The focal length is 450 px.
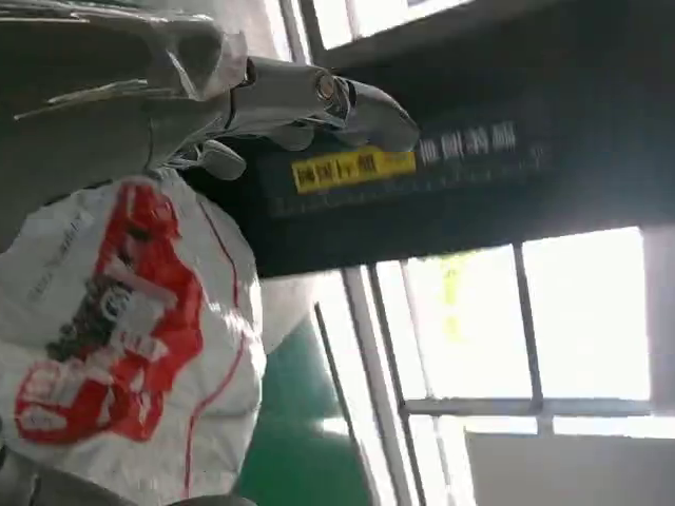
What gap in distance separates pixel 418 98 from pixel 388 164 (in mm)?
42

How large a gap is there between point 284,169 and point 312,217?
0.127ft

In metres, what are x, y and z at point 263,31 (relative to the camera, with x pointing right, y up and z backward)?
(-0.100, 0.297, -0.596)

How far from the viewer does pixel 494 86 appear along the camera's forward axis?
253mm

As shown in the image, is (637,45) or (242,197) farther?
(242,197)

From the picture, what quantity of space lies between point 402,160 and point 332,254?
8.1 centimetres

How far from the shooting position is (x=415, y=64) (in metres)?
0.263

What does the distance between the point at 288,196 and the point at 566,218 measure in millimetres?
173

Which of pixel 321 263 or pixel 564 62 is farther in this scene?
pixel 321 263

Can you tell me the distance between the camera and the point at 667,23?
223 millimetres

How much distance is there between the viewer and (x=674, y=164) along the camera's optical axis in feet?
0.782

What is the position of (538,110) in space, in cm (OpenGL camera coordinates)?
(10.8, 7.7, -25.0)

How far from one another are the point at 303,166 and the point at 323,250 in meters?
0.060

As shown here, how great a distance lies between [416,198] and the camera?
0.942 feet

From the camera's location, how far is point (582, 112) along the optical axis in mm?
244

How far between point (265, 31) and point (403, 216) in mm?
436

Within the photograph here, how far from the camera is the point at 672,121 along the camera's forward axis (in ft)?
0.765

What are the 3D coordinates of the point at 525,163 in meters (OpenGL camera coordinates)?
(0.105, 0.050, -0.260)

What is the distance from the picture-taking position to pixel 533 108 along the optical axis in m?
0.251

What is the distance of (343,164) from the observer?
0.296 m
